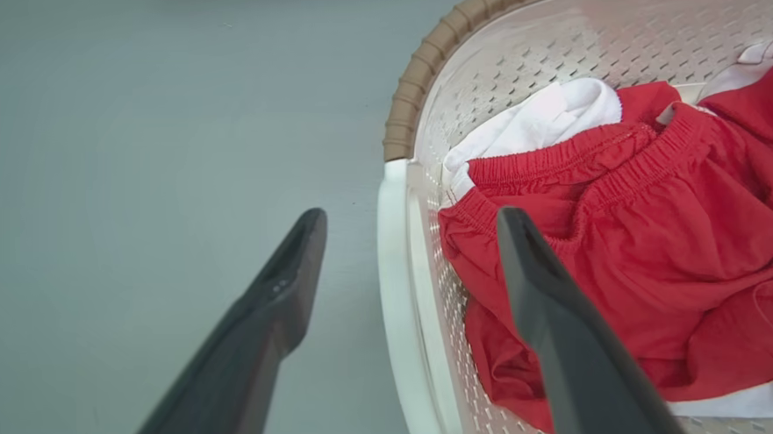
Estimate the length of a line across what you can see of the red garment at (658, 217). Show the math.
True span: about 18.2 cm
Edge pixels: (624, 89), (706, 398)
Span in the image = sqrt((706 - 624)^2 + (398 - 89)^2) = 320 px
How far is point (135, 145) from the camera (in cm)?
30.2
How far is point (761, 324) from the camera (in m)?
0.223
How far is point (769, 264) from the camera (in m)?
0.225
